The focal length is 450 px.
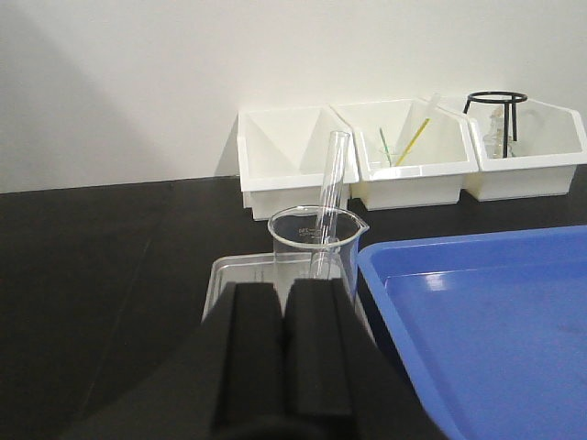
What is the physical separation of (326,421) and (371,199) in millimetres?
563

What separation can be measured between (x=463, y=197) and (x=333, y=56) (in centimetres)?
30.9

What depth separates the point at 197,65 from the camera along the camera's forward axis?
28.93 inches

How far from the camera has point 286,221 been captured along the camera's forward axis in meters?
0.377

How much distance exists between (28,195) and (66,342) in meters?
0.451

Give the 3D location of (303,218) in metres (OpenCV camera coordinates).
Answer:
(0.017, 0.014, 0.383)

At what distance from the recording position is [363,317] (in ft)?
1.265

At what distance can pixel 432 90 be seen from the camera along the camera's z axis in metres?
0.787

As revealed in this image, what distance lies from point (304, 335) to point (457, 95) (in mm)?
796

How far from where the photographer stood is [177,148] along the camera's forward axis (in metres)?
0.783

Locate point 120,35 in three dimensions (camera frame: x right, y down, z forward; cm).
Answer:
(-25.4, -26.1, 70.8)

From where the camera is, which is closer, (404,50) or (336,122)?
(336,122)

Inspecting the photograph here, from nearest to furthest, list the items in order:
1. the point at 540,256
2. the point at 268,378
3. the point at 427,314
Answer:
the point at 268,378 → the point at 427,314 → the point at 540,256

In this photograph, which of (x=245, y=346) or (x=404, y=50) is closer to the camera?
(x=245, y=346)

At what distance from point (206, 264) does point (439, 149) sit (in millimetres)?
381

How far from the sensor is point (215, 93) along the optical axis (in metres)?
0.753

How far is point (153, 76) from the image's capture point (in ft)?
2.411

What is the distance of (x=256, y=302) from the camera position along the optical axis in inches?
4.09

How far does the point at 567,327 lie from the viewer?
0.381 m

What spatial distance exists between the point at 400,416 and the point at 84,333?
40.3 centimetres

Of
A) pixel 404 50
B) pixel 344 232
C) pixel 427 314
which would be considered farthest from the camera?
pixel 404 50

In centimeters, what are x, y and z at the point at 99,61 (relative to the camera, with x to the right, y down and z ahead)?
(-29.1, -22.3, 72.0)

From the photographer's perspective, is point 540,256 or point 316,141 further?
point 316,141
